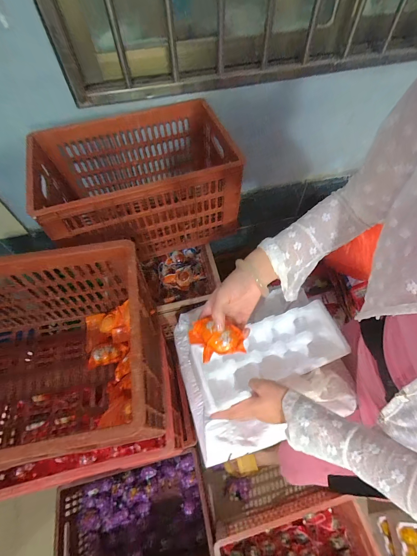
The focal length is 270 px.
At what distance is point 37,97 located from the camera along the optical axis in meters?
0.663

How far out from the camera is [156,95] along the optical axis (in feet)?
2.284

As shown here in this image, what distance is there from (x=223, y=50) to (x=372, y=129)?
0.649 meters

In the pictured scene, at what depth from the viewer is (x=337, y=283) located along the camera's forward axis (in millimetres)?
1146

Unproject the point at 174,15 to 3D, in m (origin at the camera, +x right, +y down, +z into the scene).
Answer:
(-0.079, -0.615, 0.622)

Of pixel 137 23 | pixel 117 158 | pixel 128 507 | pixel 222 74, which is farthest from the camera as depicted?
pixel 128 507

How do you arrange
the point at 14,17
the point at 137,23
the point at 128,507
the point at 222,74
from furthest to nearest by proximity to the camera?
the point at 128,507 → the point at 222,74 → the point at 137,23 → the point at 14,17

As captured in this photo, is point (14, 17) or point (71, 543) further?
point (71, 543)

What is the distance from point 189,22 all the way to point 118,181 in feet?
1.484

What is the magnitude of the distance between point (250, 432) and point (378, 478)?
239mm

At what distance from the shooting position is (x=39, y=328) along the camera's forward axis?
634mm

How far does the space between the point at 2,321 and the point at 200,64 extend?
854 millimetres

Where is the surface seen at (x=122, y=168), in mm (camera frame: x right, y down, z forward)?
(-266, -337, 817)

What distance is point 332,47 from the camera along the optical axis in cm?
78.9

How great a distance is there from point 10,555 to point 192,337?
1.211m

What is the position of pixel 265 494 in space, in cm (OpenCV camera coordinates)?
(22.7, 85.8, 105.0)

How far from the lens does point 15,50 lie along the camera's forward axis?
55.7 centimetres

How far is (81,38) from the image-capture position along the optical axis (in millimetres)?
600

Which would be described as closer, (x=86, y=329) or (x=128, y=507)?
(x=86, y=329)

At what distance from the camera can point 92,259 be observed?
18.70 inches

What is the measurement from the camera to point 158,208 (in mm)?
622

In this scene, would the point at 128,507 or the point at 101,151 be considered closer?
the point at 101,151

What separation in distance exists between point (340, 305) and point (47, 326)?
3.640ft
